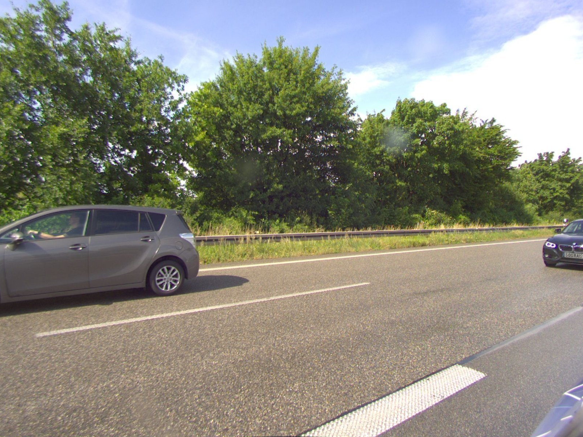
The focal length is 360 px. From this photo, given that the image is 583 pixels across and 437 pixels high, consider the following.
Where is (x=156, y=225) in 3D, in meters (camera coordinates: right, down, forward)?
(-2.43, 0.12, 6.46)

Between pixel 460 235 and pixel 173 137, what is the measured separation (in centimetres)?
1612

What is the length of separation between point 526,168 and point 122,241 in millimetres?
45814

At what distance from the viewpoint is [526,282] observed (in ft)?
26.0

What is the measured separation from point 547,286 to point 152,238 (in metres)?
8.03

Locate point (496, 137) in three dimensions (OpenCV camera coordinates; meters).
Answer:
(16.31, -6.24, 29.05)

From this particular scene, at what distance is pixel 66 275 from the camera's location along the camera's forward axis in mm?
5574

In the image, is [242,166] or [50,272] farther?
[242,166]

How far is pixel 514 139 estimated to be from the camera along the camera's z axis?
29.1 meters

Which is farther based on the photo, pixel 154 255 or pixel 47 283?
pixel 154 255

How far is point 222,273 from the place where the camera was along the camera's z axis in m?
8.82

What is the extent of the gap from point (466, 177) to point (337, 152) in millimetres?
13343

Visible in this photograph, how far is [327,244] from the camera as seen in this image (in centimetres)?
1478

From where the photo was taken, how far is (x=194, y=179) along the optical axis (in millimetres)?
17422

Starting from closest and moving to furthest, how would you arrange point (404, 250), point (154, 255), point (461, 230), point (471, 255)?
point (154, 255) < point (471, 255) < point (404, 250) < point (461, 230)

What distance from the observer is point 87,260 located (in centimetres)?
573

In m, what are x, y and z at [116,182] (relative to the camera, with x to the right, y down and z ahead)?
(-6.69, -1.31, 13.68)

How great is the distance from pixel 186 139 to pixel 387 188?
45.1 ft

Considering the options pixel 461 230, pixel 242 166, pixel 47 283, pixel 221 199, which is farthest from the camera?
pixel 461 230

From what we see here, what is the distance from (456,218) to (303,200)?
1242cm

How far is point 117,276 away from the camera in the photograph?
19.6 ft

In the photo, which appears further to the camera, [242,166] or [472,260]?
[242,166]

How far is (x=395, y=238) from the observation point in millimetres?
17058
